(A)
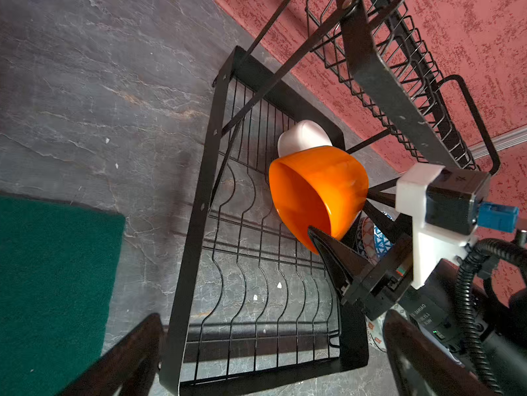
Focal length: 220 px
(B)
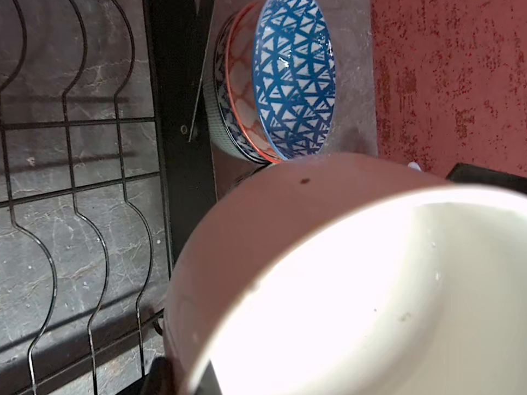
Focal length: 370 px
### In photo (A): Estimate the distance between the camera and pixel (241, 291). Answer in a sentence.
Pixel (241, 291) sits about 305 mm away.

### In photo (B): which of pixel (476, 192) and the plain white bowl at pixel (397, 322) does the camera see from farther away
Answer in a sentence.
It would be the plain white bowl at pixel (397, 322).

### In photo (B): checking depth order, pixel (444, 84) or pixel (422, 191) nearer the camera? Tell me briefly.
Pixel (422, 191), I think.

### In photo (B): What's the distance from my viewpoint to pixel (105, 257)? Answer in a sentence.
The depth is 237 mm.

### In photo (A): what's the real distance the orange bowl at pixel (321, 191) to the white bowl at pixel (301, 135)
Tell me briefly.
Straight line: 180 mm.

